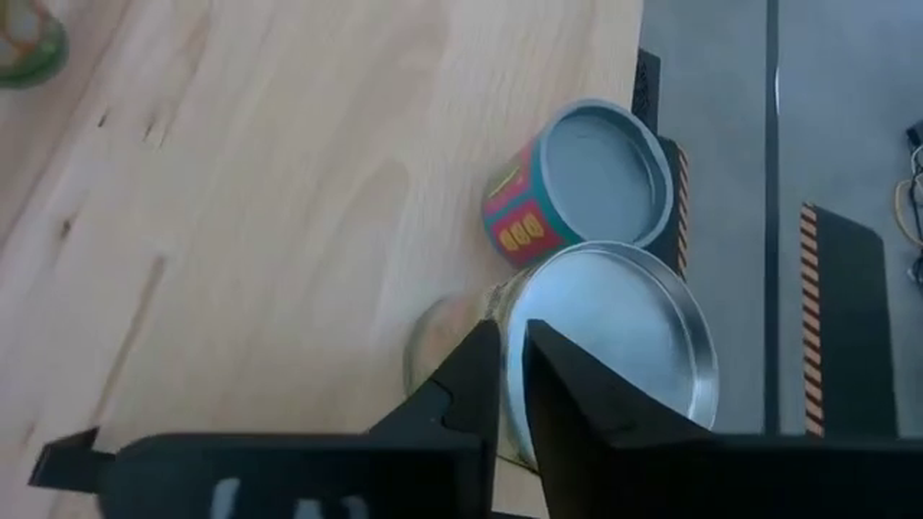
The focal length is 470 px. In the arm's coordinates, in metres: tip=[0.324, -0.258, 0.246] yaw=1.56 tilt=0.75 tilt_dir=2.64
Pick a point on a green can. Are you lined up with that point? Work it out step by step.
Green can: at (33, 38)
Going straight down, the gripper lands at: (334, 378)
Offset right in the image ≈ -0.205 m
Offset up in the image ≈ 0.200 m
Image right, in the arm's axes = (cos(yaw), sin(yaw)) = (cos(1.56), sin(1.56)) = (0.011, 1.000)
Image up, in the arm's axes = (-sin(yaw), cos(yaw)) = (-1.000, 0.011)
Move = offset right * image right + offset up * image up = -0.205 * (0.011, 1.000) + 0.200 * (-1.000, 0.011) = (-0.202, -0.203) m
Goal = tip + move = (0.324, -0.258) + (-0.202, -0.203) = (0.122, -0.461) m
Length of the move = sqrt((-0.202)^2 + (-0.203)^2) = 0.286 m
Lined up (within 0.02 m)? 0.286 >= 0.02, so no
